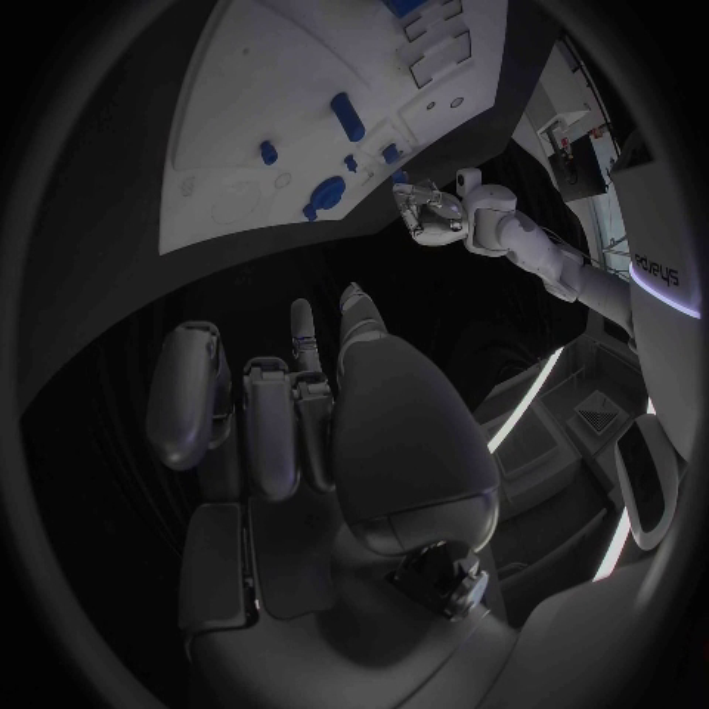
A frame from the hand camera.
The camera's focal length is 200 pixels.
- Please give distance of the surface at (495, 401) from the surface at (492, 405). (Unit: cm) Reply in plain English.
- 7 cm or so.
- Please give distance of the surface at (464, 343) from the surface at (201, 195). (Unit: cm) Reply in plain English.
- 126 cm or so.
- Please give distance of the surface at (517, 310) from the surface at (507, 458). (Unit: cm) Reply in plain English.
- 134 cm or so.
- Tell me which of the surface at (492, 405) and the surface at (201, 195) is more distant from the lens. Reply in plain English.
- The surface at (492, 405) is deeper.
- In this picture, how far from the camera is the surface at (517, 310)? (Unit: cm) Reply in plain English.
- The depth is 100 cm.
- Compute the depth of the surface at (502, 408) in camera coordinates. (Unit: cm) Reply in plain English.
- Maybe 174 cm.
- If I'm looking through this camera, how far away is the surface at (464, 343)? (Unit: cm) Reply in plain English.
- The surface at (464, 343) sits about 107 cm away.
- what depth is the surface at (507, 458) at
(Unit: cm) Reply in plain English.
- That's 156 cm.
